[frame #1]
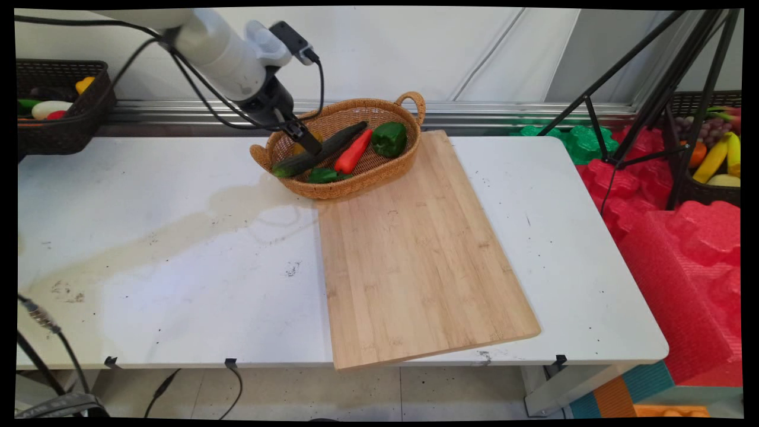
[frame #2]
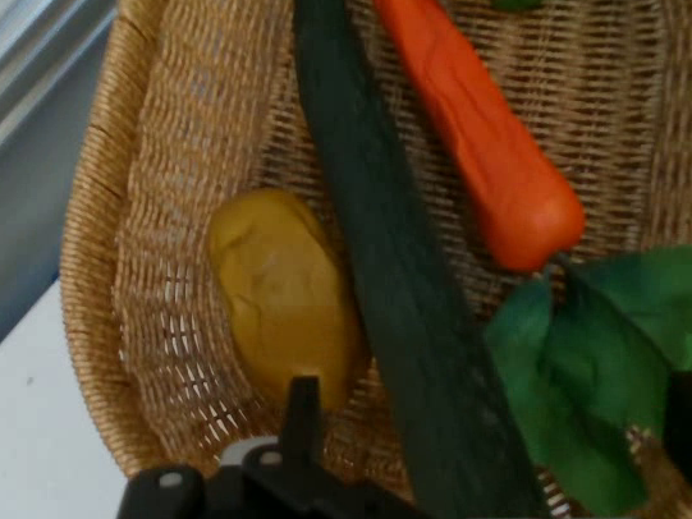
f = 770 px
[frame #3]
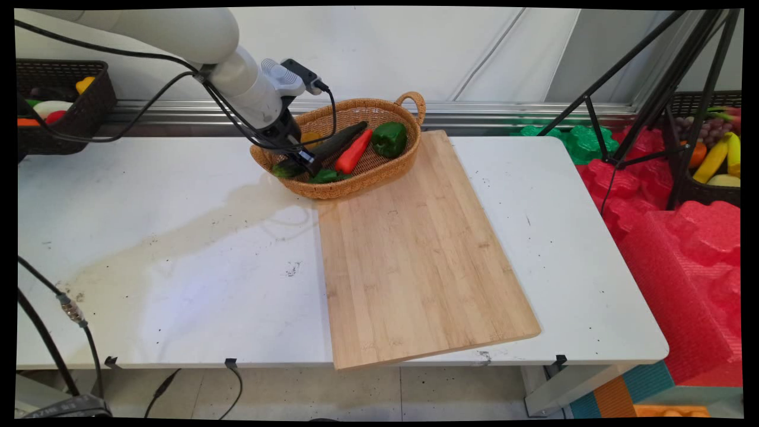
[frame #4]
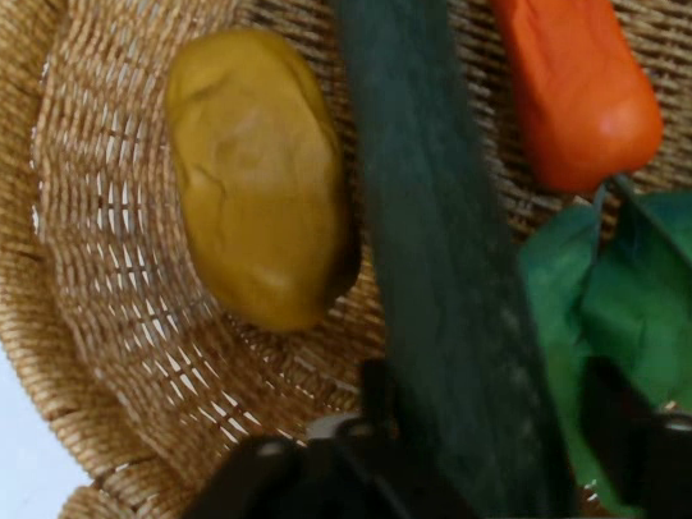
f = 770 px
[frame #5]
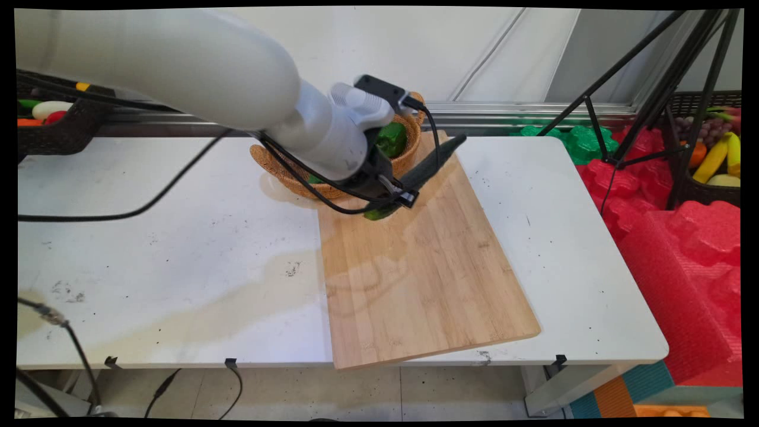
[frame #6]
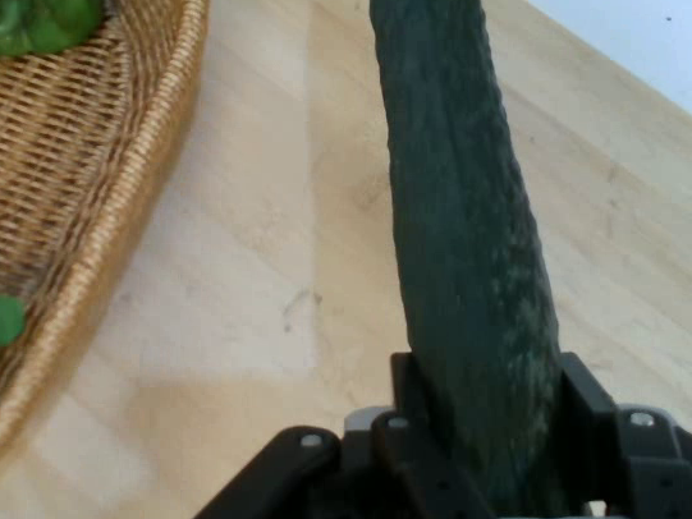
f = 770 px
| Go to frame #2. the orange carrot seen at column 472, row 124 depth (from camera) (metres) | 0.314 |
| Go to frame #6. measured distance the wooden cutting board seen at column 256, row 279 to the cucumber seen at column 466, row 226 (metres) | 0.198 |
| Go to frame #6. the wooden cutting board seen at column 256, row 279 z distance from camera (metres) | 0.349 |
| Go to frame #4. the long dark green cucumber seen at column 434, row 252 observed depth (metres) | 0.167 |
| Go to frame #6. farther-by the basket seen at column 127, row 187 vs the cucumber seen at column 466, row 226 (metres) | 0.113 |
